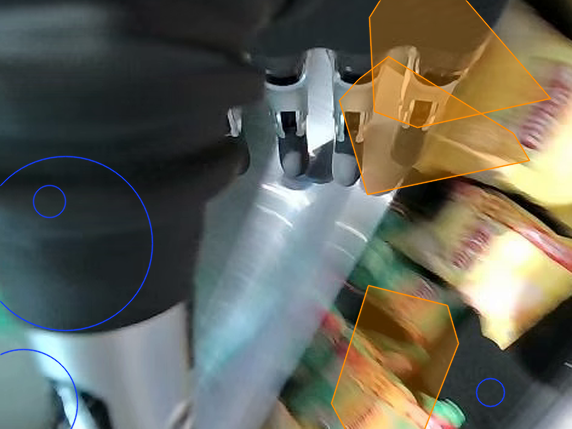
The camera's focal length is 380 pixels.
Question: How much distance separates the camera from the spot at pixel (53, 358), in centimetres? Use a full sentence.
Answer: Seen from the camera, the spot at pixel (53, 358) lies at a depth of 7cm.

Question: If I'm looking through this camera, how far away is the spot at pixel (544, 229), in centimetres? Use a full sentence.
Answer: The camera is separated from the spot at pixel (544, 229) by 43cm.

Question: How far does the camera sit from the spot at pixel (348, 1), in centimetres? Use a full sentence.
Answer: From where the picture was taken, the spot at pixel (348, 1) is about 7cm away.

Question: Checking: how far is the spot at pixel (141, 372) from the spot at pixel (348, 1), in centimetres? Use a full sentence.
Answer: The 3D distance between the spot at pixel (141, 372) and the spot at pixel (348, 1) comes to 8cm.

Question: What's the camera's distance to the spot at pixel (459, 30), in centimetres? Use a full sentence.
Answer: The camera sees the spot at pixel (459, 30) at a depth of 8cm.

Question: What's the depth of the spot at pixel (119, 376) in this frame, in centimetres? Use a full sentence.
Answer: The estimated depth of the spot at pixel (119, 376) from the camera is 7cm.

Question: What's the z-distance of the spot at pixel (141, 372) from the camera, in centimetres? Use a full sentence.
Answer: The spot at pixel (141, 372) has a depth from the camera of 7cm.

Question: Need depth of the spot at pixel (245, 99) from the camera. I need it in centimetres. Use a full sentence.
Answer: In this image, the depth of the spot at pixel (245, 99) is roughly 7cm.

